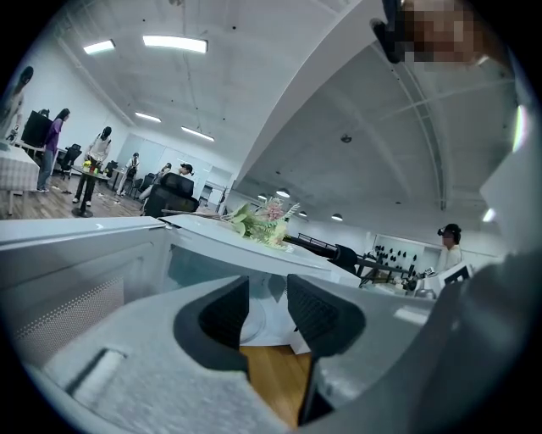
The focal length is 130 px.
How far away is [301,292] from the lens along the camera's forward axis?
8.0cm

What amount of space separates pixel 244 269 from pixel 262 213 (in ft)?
0.880

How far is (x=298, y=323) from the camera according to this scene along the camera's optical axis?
79 millimetres

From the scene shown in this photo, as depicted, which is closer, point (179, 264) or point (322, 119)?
point (179, 264)

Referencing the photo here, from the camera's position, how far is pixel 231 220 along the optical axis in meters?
0.288

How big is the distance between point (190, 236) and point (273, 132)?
165.7cm

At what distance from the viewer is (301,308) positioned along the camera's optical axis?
0.078 m

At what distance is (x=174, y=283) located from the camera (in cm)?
26.4

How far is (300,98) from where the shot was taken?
863 millimetres

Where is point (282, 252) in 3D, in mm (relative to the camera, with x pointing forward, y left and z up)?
(267, -24, -80)

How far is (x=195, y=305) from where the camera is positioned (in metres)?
0.050

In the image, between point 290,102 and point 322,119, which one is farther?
point 322,119

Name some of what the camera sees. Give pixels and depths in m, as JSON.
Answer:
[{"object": "pale round turntable plate", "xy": [256, 316], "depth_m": 0.292}]

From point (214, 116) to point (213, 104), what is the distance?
1.112 ft

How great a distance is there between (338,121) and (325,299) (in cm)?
254.8

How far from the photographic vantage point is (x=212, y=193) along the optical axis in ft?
13.537

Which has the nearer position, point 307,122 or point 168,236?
point 168,236

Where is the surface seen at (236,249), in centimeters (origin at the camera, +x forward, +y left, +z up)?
(19.5, 5.4, -5.5)
